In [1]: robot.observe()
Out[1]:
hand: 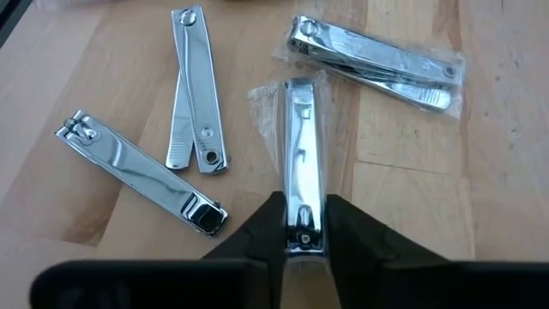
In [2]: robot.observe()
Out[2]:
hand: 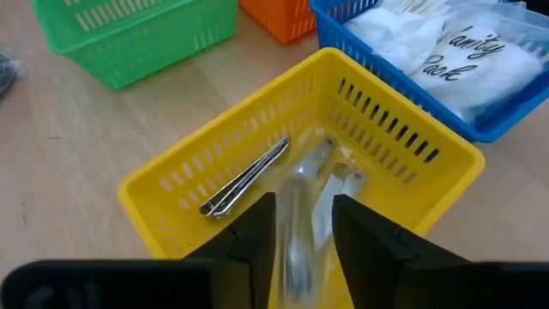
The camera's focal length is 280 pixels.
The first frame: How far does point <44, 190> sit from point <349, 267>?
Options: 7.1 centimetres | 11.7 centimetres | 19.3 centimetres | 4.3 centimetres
11.7 centimetres
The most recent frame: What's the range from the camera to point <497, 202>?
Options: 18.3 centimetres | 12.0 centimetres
18.3 centimetres
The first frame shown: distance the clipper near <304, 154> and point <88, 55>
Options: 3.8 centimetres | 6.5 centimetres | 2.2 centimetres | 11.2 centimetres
11.2 centimetres
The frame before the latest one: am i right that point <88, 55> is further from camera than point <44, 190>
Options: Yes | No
Yes
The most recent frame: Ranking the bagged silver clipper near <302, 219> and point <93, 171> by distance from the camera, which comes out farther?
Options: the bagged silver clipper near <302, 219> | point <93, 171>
point <93, 171>
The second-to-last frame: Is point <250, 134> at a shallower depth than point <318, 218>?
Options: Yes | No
No
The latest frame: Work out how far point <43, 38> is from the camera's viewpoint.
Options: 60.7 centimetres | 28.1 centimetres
28.1 centimetres
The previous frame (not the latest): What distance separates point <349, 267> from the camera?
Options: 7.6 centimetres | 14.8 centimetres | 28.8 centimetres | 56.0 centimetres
7.6 centimetres
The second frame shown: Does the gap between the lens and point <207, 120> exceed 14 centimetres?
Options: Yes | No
Yes
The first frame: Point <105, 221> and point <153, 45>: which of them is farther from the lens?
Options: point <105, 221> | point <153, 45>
point <153, 45>
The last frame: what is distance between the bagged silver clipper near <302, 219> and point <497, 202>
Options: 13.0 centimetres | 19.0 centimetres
13.0 centimetres
